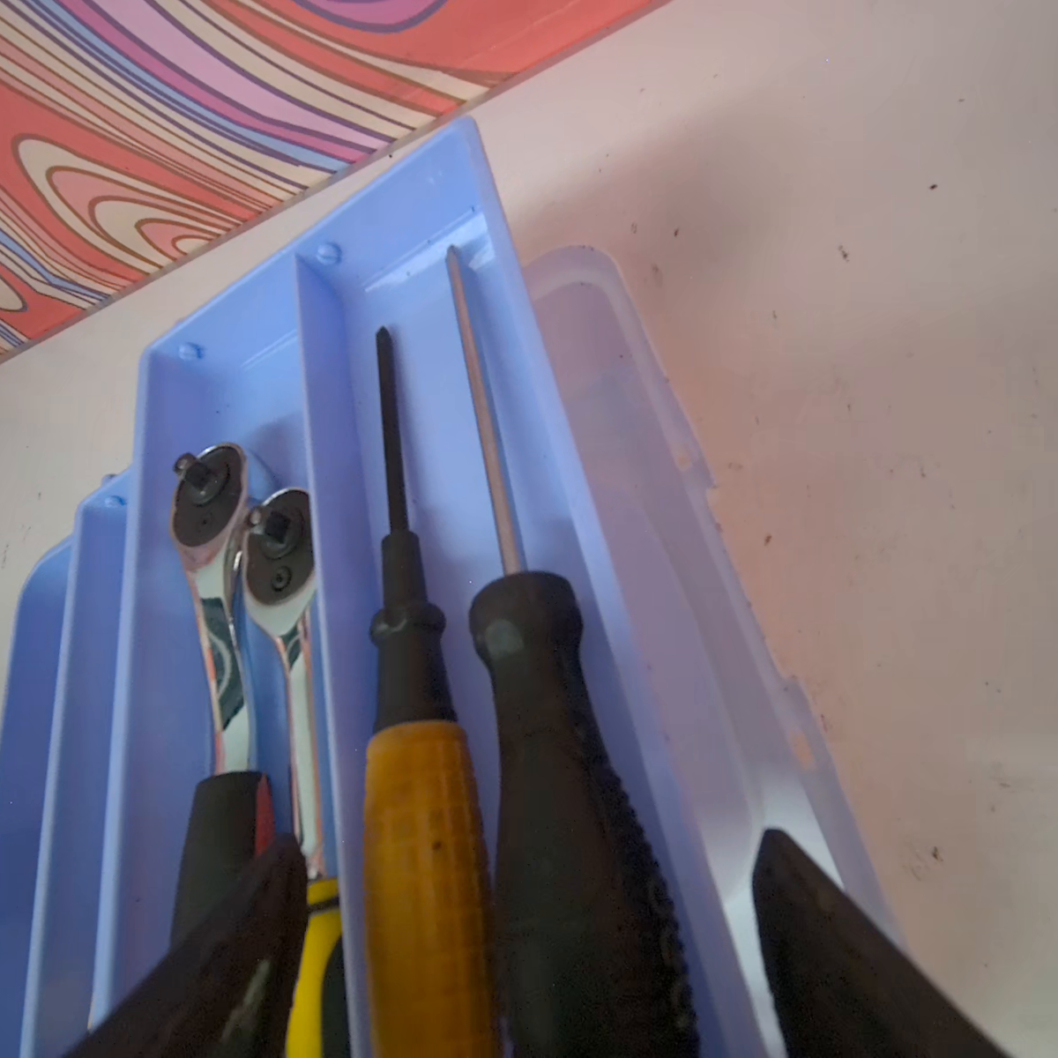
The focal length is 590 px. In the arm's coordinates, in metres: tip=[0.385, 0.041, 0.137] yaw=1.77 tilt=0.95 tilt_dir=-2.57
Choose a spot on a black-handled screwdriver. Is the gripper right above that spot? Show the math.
Black-handled screwdriver: at (591, 964)
Going straight down, the gripper lands at: (512, 865)
Offset right in the image: about 0.015 m
Offset up in the image: about -0.010 m
Image right, in the arm's axes = (cos(yaw), sin(yaw)) = (cos(1.77), sin(1.77)) = (-0.198, 0.980)
Image up, in the arm's axes = (-sin(yaw), cos(yaw)) = (-0.980, -0.198)
Move = offset right * image right + offset up * image up = 0.015 * (-0.198, 0.980) + (-0.010) * (-0.980, -0.198) = (0.007, 0.017) m
Goal = tip + move = (0.385, 0.041) + (0.007, 0.017) = (0.392, 0.058) m
Distance to move = sqrt(0.007^2 + 0.017^2) = 0.018 m
Lined up (within 0.02 m)? 0.018 < 0.02, so yes
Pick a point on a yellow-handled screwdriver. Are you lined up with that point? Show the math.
Yellow-handled screwdriver: at (426, 853)
Going straight down, the gripper lands at: (512, 865)
Offset right in the image: about -0.014 m
Offset up in the image: about 0.001 m
Image right, in the arm's axes = (cos(yaw), sin(yaw)) = (cos(1.77), sin(1.77)) = (-0.198, 0.980)
Image up, in the arm's axes = (-sin(yaw), cos(yaw)) = (-0.980, -0.198)
Move = offset right * image right + offset up * image up = -0.014 * (-0.198, 0.980) + 0.001 * (-0.980, -0.198) = (0.002, -0.014) m
Goal = tip + move = (0.385, 0.041) + (0.002, -0.014) = (0.387, 0.027) m
Distance to move = sqrt(0.002^2 + (-0.014)^2) = 0.014 m
Lined up (within 0.02 m)? 0.014 < 0.02, so yes
